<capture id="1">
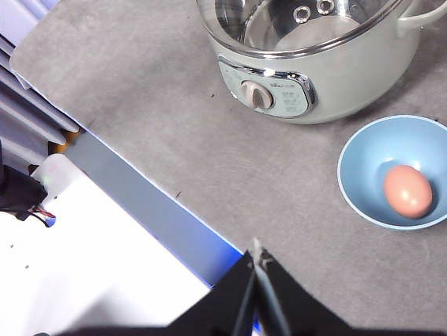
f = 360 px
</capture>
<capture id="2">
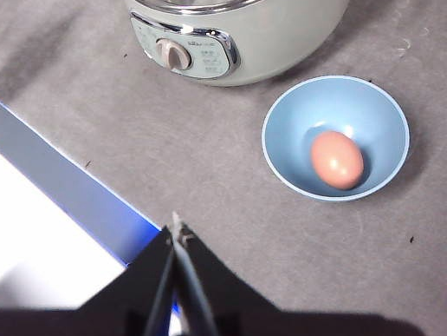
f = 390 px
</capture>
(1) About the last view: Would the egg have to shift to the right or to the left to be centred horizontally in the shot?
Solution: left
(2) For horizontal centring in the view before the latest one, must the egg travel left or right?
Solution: left
